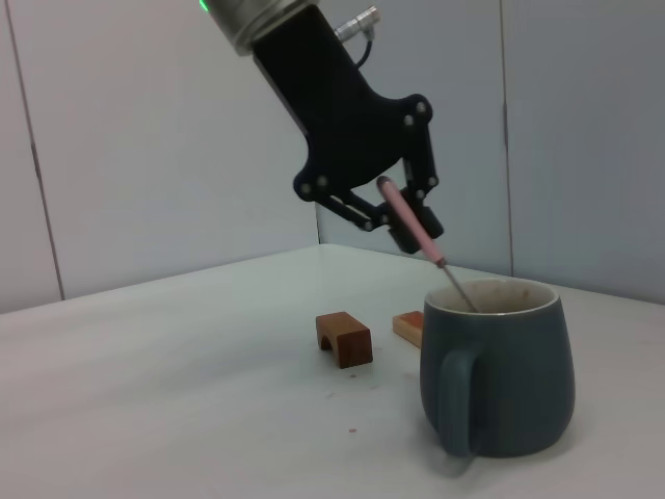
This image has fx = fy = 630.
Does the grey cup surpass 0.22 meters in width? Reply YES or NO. NO
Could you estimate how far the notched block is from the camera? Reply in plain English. The notched block appears at a camera distance of 0.514 meters.
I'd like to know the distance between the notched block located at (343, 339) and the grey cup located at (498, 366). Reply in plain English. Straight-line distance, the notched block to the grey cup: 0.185 meters.
